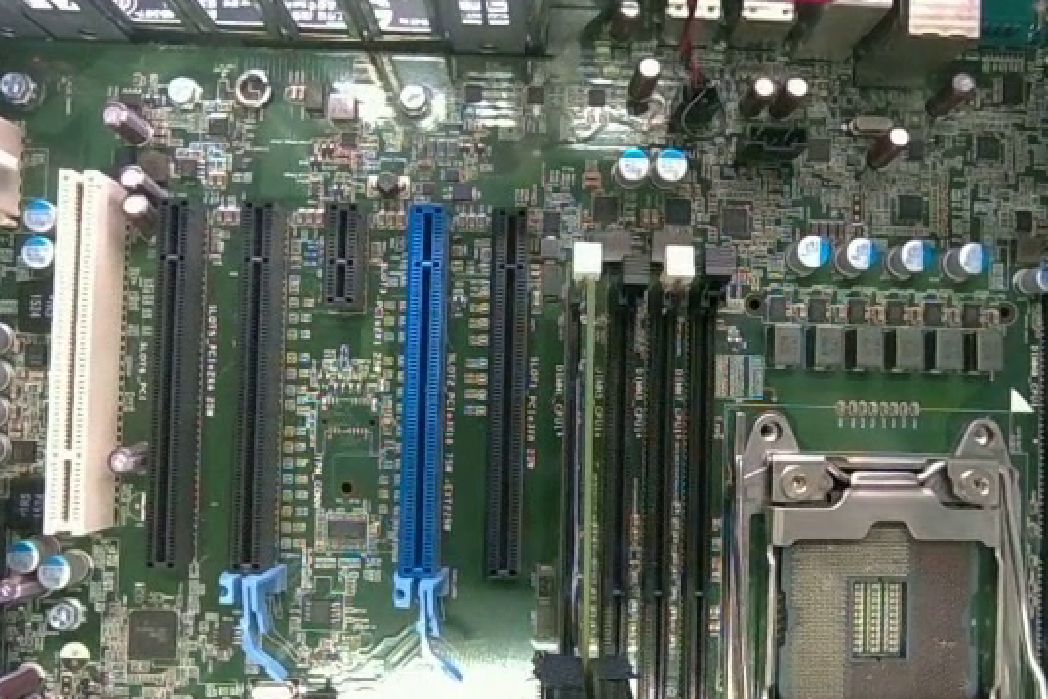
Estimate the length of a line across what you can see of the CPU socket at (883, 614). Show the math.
Real size: about 7.9 cm
Edge pixels: (725, 609), (1032, 620)
Apparent size = sqrt((1032 - 725)^2 + (620 - 609)^2) = 307 px
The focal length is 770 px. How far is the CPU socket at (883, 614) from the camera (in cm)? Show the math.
Depth = focal length * real size / apparent size = 770 * 7.9 / 307 = 19.8 cm
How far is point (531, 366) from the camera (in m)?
0.198
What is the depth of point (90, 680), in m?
0.192
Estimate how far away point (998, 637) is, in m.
0.193
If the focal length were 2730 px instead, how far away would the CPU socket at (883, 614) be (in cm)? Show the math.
Depth = focal length * real size / apparent size = 2730 * 7.9 / 307 = 70.3 cm
